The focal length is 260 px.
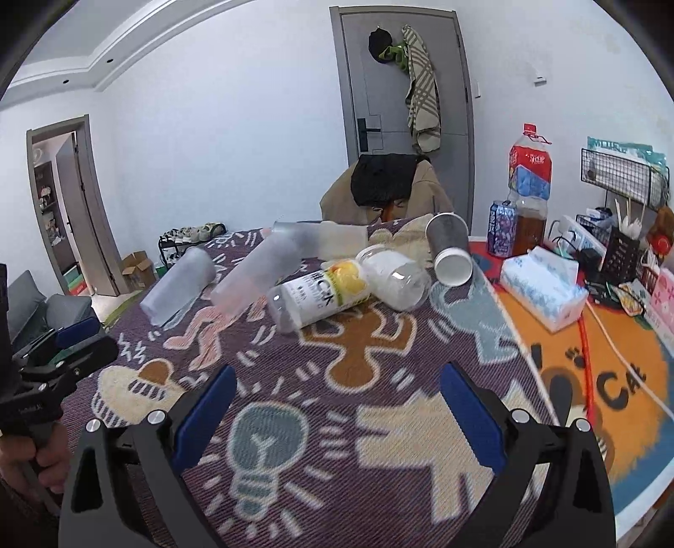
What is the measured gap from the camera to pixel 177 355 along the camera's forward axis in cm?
31.2

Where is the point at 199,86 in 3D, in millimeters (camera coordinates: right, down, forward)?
(-1050, -1550, 1308)

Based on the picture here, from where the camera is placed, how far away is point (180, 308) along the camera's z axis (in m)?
0.41

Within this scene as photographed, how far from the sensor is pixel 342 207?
1097 mm

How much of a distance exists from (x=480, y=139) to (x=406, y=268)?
161.2 cm

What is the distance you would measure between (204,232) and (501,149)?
206.7 centimetres

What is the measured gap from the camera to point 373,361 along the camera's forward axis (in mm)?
282

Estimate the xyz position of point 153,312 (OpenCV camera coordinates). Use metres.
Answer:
(-0.306, 0.040, 0.352)

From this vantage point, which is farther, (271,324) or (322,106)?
(322,106)

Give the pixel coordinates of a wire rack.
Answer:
[624, 177]

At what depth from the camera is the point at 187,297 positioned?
16.54 inches

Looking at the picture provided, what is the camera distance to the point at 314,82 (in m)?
1.32

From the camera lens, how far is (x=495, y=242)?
459 mm

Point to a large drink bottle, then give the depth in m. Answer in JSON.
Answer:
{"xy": [529, 186], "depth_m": 0.392}

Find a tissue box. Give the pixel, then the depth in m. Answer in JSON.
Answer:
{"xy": [544, 293], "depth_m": 0.278}

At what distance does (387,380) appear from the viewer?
256 mm

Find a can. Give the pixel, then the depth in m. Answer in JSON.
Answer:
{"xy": [501, 228], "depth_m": 0.435}

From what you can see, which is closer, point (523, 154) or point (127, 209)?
point (523, 154)

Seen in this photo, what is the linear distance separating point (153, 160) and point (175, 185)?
1.169 feet

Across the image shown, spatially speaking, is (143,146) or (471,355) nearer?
(471,355)

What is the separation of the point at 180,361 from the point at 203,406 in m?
0.28
